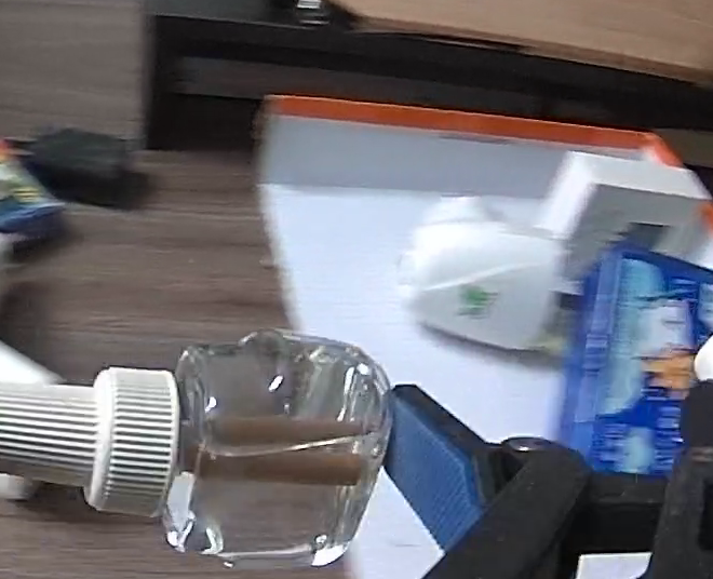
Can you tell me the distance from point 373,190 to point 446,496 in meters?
0.304

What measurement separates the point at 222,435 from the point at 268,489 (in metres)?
0.013

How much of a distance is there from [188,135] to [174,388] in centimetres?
30.6

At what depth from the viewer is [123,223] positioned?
35.5 centimetres

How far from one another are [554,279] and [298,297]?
0.355 feet

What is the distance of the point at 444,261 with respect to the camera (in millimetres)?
317

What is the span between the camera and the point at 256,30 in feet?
1.212

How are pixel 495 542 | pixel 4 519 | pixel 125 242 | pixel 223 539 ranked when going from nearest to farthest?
pixel 495 542
pixel 223 539
pixel 4 519
pixel 125 242

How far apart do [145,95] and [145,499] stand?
292 millimetres

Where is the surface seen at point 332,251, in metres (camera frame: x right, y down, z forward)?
(-0.011, -0.018, 0.371)

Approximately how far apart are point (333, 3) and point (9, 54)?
0.216m

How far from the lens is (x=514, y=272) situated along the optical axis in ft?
1.036

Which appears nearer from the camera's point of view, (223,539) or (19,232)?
(223,539)

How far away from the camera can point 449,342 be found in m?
0.344

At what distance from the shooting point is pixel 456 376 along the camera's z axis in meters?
0.332

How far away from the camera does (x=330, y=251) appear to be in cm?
37.0

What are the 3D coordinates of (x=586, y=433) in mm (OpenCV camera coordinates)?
(83, 51, 277)

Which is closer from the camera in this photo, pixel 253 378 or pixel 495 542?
pixel 495 542

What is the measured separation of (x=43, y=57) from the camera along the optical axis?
0.450m

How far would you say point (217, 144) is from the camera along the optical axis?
0.420 m

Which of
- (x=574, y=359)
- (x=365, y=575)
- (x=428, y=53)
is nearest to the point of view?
(x=365, y=575)

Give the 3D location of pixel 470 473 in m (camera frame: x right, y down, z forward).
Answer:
(0.017, 0.026, 0.113)

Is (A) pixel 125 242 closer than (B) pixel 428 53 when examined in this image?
Yes
